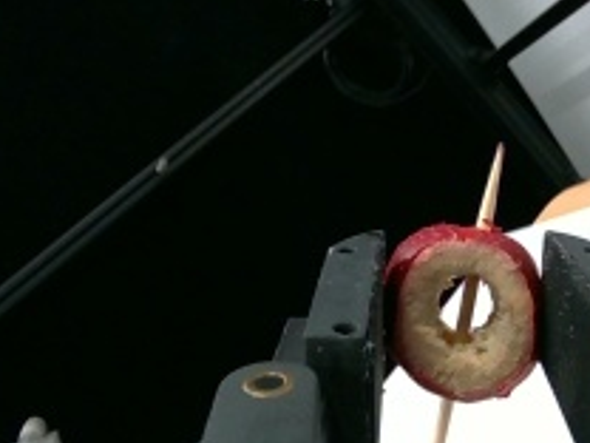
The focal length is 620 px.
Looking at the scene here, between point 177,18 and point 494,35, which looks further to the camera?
point 494,35

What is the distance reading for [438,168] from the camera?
173.5 cm

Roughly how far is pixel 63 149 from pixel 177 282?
35.9cm

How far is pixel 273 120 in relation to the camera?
1579mm

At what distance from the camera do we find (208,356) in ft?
4.70

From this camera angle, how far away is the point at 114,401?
4.431 feet

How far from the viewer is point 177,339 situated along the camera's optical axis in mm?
1413

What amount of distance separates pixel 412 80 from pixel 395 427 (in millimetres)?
1389

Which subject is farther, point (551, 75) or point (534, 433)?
point (551, 75)

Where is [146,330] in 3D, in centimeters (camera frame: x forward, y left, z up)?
(139.5, 31.1, -23.7)

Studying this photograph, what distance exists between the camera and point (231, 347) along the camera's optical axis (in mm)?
1450

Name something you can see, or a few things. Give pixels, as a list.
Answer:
- skewer [486, 197]

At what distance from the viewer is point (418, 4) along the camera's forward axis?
1653mm

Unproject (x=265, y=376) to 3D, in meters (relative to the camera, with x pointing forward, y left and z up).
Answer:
(0.073, 0.003, -0.018)

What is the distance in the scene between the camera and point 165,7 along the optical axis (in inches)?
59.99

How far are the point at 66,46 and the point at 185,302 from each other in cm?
59.8

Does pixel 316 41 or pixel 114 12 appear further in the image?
pixel 316 41

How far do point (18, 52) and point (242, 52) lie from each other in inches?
18.65
